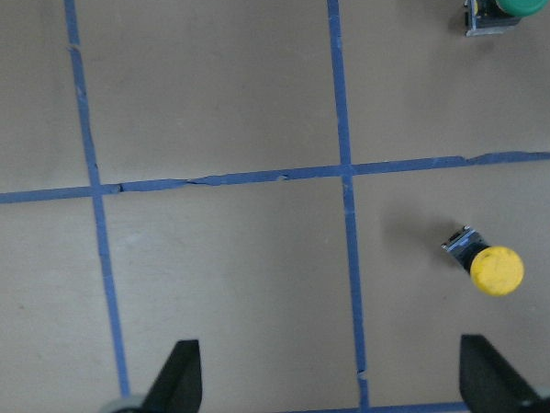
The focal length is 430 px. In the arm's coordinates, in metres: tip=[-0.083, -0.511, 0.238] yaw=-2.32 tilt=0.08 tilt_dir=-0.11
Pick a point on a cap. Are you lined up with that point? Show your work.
Cap: at (497, 270)
Spot straight below the gripper: (321, 241)
Gap right in the picture ≈ 0.131 m
Gap up in the picture ≈ -0.012 m
Picture right, in the arm's axes = (cos(yaw), sin(yaw)) = (cos(-2.32), sin(-2.32)) = (-0.681, -0.732)
Picture up, in the arm's axes = (-sin(yaw), cos(yaw)) = (0.732, -0.681)
Move = gap right * picture right + gap up * picture up = 0.131 * (-0.681, -0.732) + (-0.012) * (0.732, -0.681) = (-0.098, -0.088) m
New position = tip + move = (-0.083, -0.511) + (-0.098, -0.088) = (-0.181, -0.599) m
Distance to move = sqrt((-0.098)^2 + (-0.088)^2) = 0.132 m
Lined up (within 0.02 m)? 0.132 >= 0.02, so no
